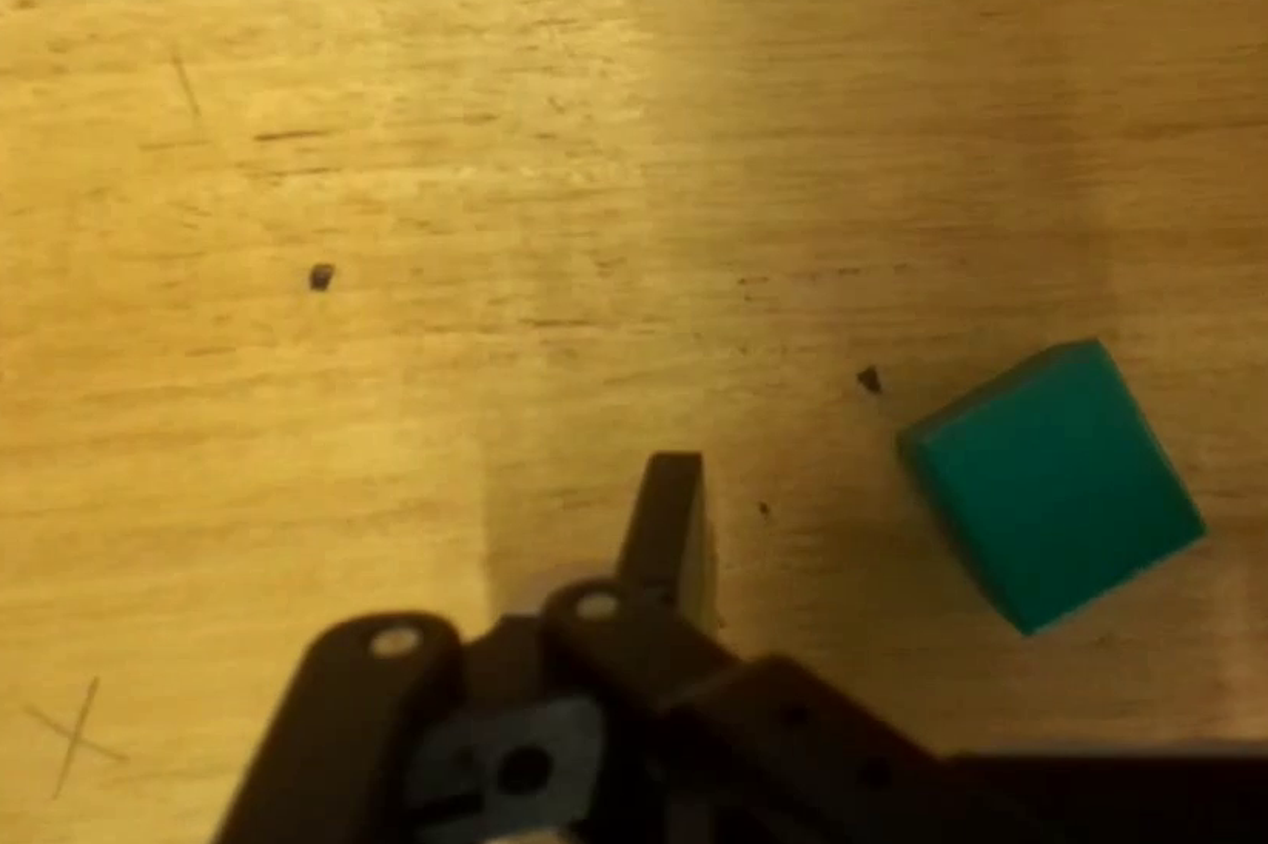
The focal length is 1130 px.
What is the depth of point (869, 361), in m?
0.191
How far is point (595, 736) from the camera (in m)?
0.112
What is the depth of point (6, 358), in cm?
18.4
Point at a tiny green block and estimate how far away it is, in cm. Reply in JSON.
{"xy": [1036, 459], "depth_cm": 16.6}
